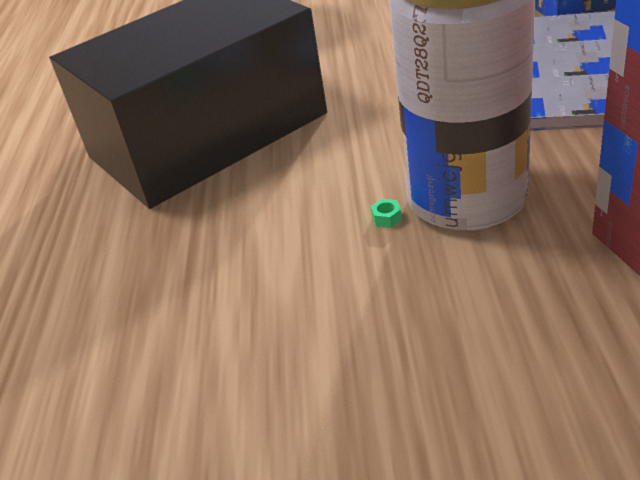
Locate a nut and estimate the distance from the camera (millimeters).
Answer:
(386, 213), 451 millimeters

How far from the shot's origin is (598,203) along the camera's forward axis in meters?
0.408

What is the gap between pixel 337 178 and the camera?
500 mm

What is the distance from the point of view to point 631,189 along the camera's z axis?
1.235 ft

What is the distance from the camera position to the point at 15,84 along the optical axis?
2.222 feet

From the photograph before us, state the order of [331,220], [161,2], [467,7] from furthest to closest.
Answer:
[161,2], [331,220], [467,7]

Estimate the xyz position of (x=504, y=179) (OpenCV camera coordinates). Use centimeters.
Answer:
(9.9, -3.2, 41.6)

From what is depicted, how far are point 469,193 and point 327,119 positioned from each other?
0.170 meters

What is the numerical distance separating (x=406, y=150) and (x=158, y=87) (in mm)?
156

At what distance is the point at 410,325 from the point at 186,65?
21.2 centimetres

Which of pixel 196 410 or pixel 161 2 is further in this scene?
pixel 161 2

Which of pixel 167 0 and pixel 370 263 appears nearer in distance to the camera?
pixel 370 263

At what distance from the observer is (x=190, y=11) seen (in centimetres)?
53.6

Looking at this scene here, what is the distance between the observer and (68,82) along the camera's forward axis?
0.505 meters

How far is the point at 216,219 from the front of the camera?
1.590 ft

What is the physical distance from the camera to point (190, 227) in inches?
18.98

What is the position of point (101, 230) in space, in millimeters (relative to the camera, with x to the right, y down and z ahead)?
(-139, -6, 493)

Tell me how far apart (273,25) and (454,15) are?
17.4 cm
